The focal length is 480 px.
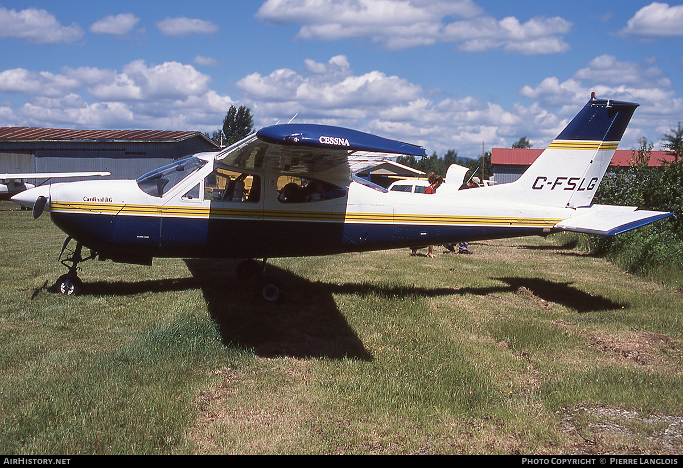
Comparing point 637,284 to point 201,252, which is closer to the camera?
point 201,252

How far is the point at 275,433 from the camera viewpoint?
3879 mm

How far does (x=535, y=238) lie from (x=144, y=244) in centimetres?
1461

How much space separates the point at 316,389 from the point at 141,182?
4333mm

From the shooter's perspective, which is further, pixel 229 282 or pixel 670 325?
pixel 229 282

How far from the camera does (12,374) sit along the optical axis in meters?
4.60

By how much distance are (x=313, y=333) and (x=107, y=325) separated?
2.67 metres

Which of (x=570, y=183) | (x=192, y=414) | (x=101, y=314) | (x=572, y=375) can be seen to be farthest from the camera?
(x=570, y=183)

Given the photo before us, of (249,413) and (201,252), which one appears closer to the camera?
(249,413)

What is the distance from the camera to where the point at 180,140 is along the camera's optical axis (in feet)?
108

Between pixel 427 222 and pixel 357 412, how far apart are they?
419 cm

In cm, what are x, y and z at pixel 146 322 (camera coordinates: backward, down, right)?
(-631, 116, -257)

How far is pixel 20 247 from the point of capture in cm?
1212

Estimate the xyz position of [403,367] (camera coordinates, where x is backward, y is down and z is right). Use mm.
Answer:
(-5184, 1447, 674)

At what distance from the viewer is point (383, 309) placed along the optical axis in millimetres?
7289

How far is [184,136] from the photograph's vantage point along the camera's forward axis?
3412 centimetres

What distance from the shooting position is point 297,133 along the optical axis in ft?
15.6

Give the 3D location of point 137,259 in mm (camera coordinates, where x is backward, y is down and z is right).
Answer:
(-7297, 390, -3108)

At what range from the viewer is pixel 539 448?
3.75 m

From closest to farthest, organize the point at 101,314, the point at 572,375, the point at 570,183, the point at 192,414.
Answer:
the point at 192,414 → the point at 572,375 → the point at 101,314 → the point at 570,183

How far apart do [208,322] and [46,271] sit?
5039 mm

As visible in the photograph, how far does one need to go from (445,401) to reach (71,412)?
10.6 ft

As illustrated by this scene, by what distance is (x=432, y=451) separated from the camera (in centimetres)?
367
